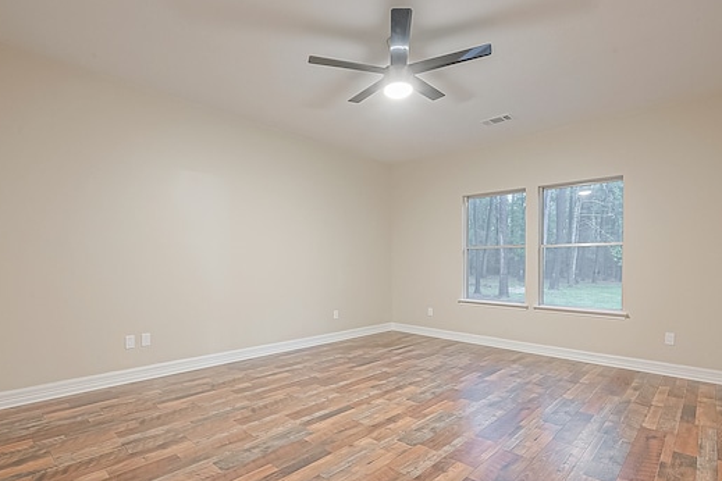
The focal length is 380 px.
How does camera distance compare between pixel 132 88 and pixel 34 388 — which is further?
pixel 132 88

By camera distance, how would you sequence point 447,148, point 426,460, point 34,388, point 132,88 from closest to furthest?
1. point 426,460
2. point 34,388
3. point 132,88
4. point 447,148

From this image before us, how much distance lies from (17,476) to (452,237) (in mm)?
5046

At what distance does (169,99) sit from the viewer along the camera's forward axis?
13.4 ft

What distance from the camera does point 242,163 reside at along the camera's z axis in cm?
466

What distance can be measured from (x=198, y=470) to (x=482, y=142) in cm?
486

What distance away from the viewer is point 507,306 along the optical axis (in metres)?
5.00

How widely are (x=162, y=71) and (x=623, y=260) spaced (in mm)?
4993

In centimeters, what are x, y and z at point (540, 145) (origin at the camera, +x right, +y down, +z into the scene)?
(229, -120, 479)

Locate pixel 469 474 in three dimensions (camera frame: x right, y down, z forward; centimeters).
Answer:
(59, 127, 196)

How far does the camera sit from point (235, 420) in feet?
9.00

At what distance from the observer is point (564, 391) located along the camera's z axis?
10.6ft

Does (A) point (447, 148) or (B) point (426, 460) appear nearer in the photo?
(B) point (426, 460)

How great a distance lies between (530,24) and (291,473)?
10.6 feet

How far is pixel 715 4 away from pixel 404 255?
458 cm

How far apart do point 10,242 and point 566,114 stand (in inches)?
212

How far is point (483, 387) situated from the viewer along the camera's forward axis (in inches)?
132

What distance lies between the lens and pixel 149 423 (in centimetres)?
273

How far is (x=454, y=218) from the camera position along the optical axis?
570 centimetres

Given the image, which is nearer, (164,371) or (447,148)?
(164,371)

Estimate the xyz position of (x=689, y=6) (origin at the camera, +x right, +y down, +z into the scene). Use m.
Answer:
(2.09, -1.48, 2.39)

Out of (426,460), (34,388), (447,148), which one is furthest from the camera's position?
(447,148)

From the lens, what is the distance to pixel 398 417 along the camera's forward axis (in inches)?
108
